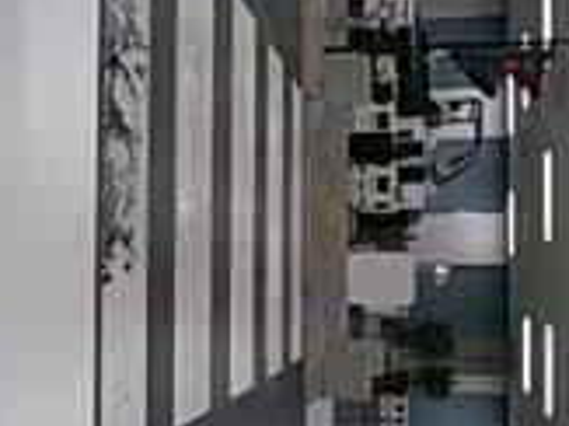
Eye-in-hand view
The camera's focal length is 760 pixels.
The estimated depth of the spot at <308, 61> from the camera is 258 inches.
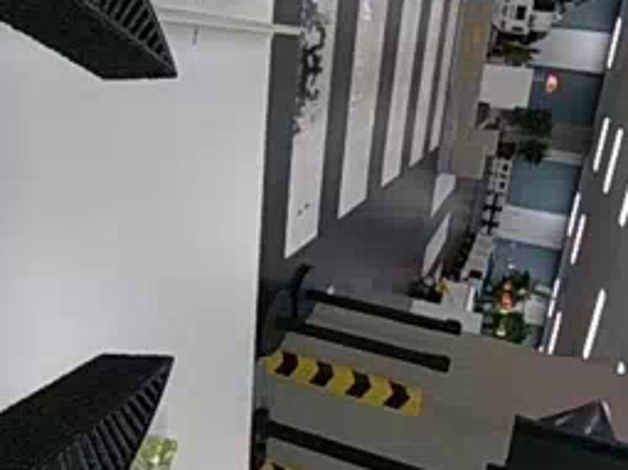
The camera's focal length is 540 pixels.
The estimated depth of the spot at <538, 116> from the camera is 521 inches.
